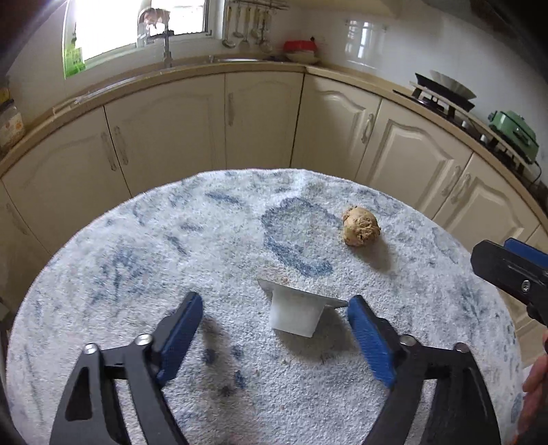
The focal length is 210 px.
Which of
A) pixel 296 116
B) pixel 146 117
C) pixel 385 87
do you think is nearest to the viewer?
pixel 146 117

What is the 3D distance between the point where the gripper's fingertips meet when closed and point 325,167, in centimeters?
100.4

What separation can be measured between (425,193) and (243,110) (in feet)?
2.57

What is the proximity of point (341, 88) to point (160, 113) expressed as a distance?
696 mm

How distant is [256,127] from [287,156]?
0.31 metres

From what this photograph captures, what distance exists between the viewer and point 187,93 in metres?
0.56

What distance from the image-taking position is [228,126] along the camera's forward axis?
76.1 centimetres

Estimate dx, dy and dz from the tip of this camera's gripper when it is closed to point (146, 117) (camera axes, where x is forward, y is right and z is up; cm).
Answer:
(38.3, -40.5, 39.2)

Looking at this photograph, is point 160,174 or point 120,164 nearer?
point 120,164

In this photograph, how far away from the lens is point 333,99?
0.79 m

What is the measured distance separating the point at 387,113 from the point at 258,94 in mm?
507

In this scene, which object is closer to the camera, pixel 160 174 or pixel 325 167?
pixel 160 174

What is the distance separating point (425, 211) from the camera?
727 millimetres

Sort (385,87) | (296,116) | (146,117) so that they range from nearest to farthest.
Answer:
(146,117) → (385,87) → (296,116)

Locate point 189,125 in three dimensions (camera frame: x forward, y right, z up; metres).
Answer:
(0.647, -0.302, 0.370)

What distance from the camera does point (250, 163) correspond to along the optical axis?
97.7cm

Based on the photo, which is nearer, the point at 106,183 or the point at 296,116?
the point at 106,183

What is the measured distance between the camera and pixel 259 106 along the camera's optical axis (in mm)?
790

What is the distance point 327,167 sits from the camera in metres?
1.02

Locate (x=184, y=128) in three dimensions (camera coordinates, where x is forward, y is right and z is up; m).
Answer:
(0.637, -0.319, 0.358)

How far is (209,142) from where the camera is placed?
0.75m

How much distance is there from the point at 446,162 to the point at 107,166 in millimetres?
1136

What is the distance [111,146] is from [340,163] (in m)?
0.93

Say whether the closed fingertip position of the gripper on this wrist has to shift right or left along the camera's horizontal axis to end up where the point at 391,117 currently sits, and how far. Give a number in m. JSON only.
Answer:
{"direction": "right", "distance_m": 0.427}

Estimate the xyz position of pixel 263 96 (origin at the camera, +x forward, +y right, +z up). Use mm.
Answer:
(765, -54, 557)

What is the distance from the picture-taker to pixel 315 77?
0.78 m
